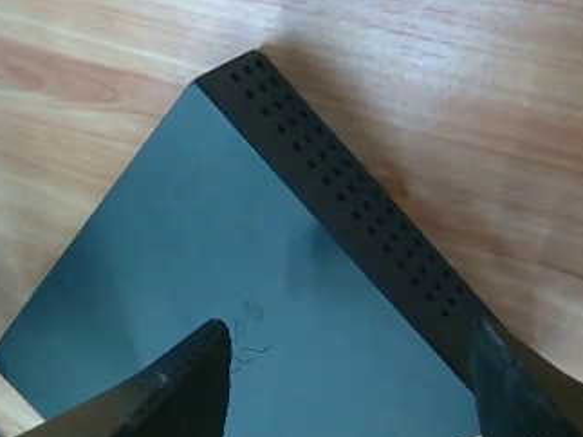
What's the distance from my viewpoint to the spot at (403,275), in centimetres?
15.2 centimetres

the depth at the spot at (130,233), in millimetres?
178 millimetres

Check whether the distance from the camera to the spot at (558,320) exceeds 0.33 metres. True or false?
false

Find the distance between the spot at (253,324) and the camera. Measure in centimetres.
17.1 centimetres

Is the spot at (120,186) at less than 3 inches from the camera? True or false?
false

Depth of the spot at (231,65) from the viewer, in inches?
6.1 inches

